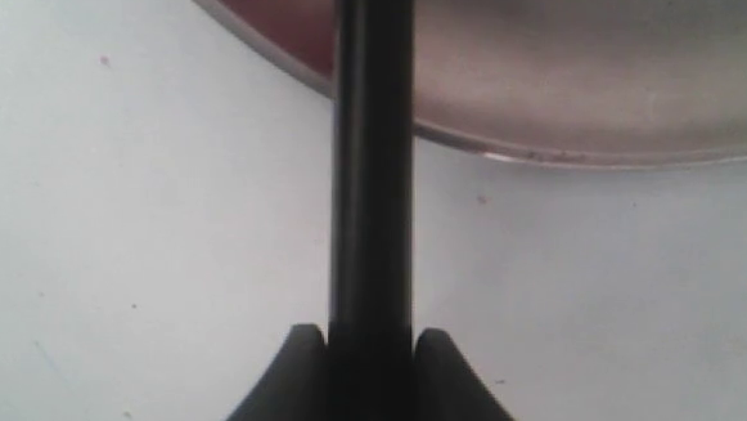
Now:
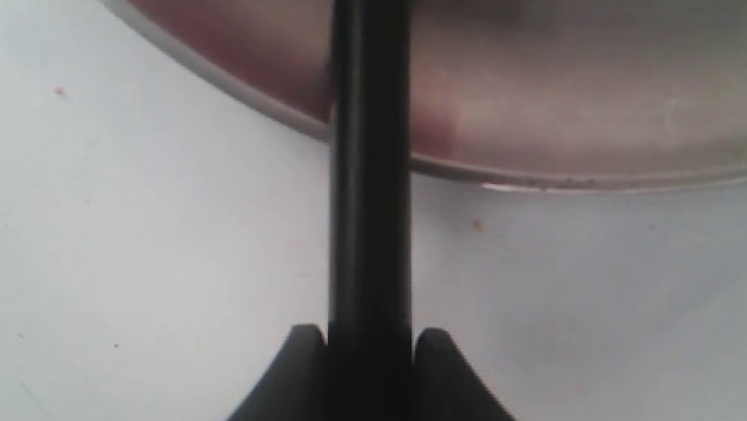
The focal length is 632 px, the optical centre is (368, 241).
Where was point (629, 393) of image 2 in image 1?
[611, 359]
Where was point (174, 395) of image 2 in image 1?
[182, 357]
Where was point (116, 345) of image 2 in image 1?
[130, 307]
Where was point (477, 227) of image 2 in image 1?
[477, 201]
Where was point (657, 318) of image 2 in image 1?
[638, 289]
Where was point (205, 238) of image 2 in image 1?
[223, 204]
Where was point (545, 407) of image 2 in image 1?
[534, 372]
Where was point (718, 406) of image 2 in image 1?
[692, 373]
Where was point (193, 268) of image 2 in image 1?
[210, 233]
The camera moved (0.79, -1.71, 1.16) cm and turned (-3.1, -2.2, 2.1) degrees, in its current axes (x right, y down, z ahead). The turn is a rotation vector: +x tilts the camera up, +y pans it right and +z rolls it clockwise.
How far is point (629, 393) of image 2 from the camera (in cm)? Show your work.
Same point in image 1: (611, 359)
Lens distortion: small
With the camera's turn undone = (611, 359) rotated by (3.1, 2.2, -2.1) degrees = (641, 316)
Disparity in y = 316 - 393 = -77 px
Pixels from centre = 316 - 241 = 75 px
Depth = (focal length * move down - pixels from centre * move ahead) / disparity = (632 * (-1.71) - 75 * 1.16) / (-77) = (-1080.72 - 87) / (-77) = -1167.72 / (-77) = 15.2 cm
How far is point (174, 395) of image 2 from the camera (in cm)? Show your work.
Same point in image 1: (182, 357)
Lens distortion: small
With the camera's turn undone = (182, 357) rotated by (3.1, 2.2, -2.1) degrees = (213, 327)
Disparity in y = 327 - 395 = -68 px
Pixels from centre = 327 - 241 = 86 px
Depth = (focal length * move down - pixels from centre * move ahead) / disparity = (632 * (-1.71) - 86 * 1.16) / (-68) = (-1080.72 - 99.76) / (-68) = -1180.48 / (-68) = 17.4 cm
